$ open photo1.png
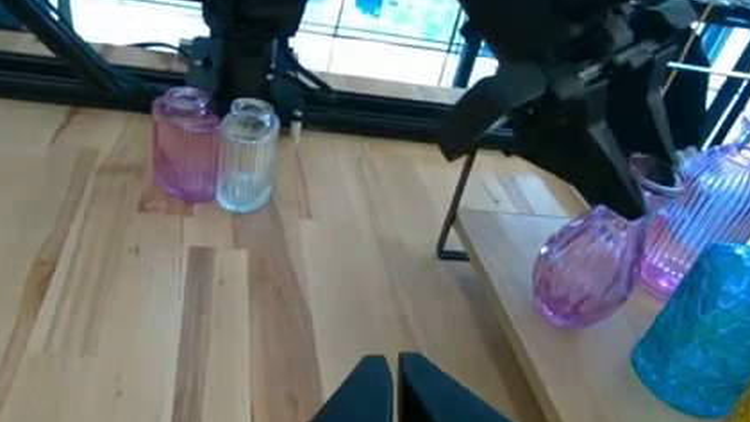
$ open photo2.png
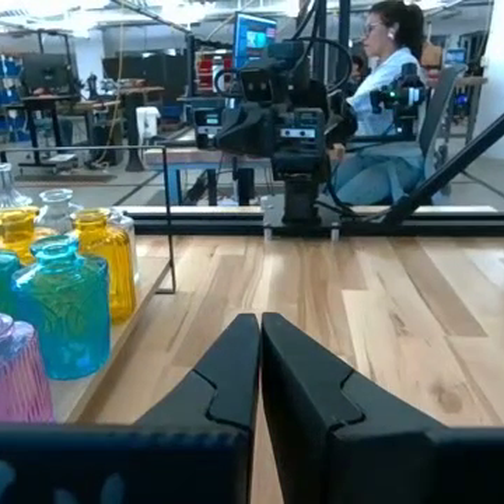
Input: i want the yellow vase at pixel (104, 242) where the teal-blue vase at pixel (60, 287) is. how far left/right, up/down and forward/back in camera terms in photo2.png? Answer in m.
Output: left 0.007m, down 0.033m, back 0.087m
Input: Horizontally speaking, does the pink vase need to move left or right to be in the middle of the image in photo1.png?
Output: right
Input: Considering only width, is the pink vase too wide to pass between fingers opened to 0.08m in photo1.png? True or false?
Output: false
